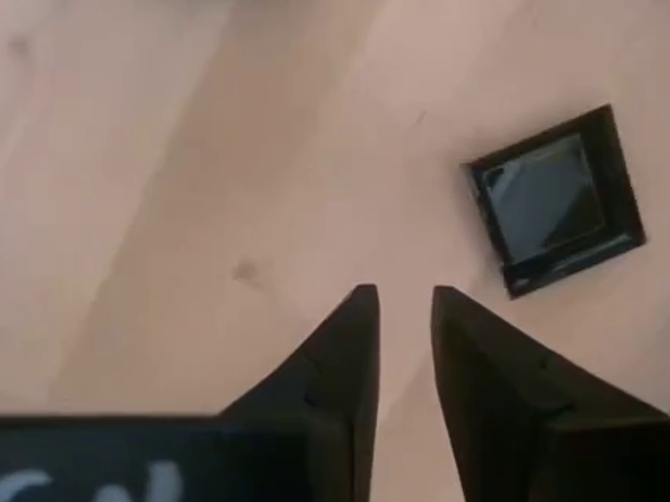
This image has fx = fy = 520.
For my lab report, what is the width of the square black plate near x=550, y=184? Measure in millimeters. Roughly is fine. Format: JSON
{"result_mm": 61}
